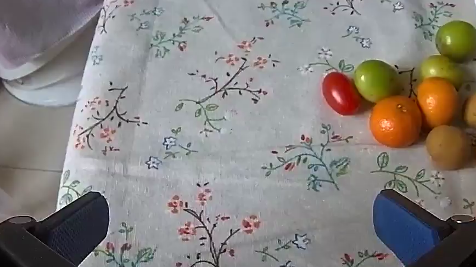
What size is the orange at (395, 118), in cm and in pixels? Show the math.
True span: about 3.0 cm
Edge pixels: (395, 96), (395, 147)
Span in pixels = 147 - 96 = 51 px
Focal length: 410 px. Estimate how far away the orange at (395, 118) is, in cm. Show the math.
Depth = focal length * true span / span in pixels = 410 * 3.0 / 51 = 24.1 cm
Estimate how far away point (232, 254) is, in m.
0.214
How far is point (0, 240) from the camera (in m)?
0.080
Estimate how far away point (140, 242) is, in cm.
22.1
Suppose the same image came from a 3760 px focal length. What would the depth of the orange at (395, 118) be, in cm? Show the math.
Depth = focal length * true span / span in pixels = 3760 * 3.0 / 51 = 221.2 cm
